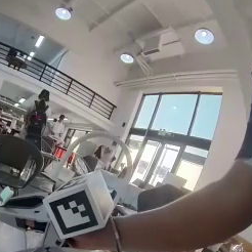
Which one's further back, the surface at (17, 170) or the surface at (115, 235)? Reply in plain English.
Between the surface at (17, 170) and the surface at (115, 235), the greater distance from the camera belongs to the surface at (17, 170).

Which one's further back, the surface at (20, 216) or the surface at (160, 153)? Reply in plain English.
Between the surface at (20, 216) and the surface at (160, 153), the greater distance from the camera belongs to the surface at (160, 153).

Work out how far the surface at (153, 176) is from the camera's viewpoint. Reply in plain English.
The distance from the camera to the surface at (153, 176) is 5.91 meters.

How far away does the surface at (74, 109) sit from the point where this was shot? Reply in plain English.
From the lens, the surface at (74, 109) is about 6.74 meters away.

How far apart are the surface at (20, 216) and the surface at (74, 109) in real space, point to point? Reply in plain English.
The estimated distance from the surface at (74, 109) to the surface at (20, 216) is 6.93 meters.

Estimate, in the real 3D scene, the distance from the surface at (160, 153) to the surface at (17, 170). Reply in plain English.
The direct distance between the surface at (160, 153) and the surface at (17, 170) works out to 5.70 meters.

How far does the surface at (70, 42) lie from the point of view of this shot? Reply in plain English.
In camera coordinates, the surface at (70, 42) has a depth of 6.07 meters.

